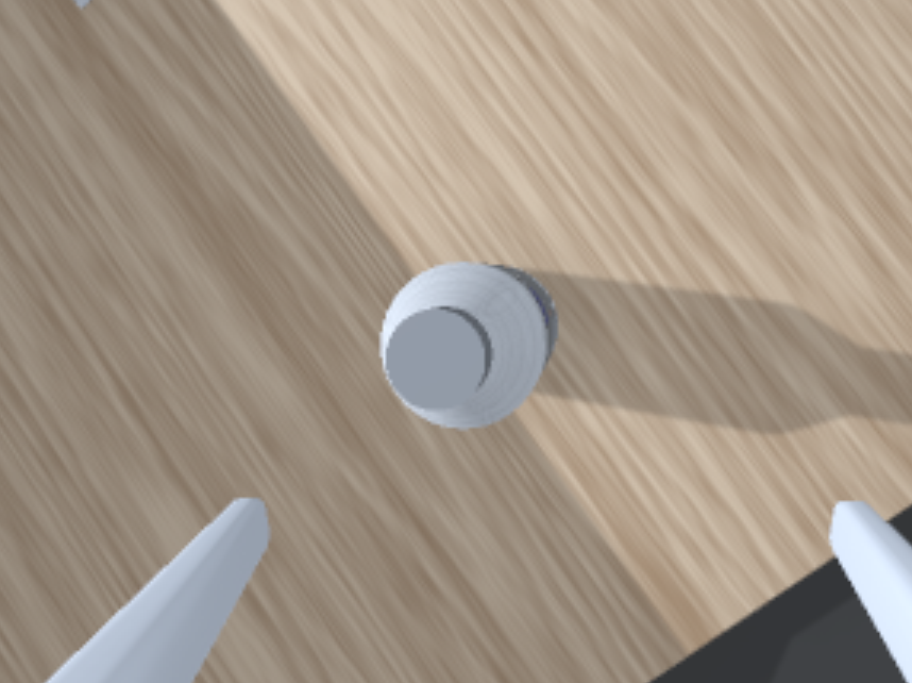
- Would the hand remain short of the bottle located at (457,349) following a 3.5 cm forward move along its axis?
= Yes.
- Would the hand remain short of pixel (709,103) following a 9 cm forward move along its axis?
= Yes.
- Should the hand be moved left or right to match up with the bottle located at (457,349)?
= left
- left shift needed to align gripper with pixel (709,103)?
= No.
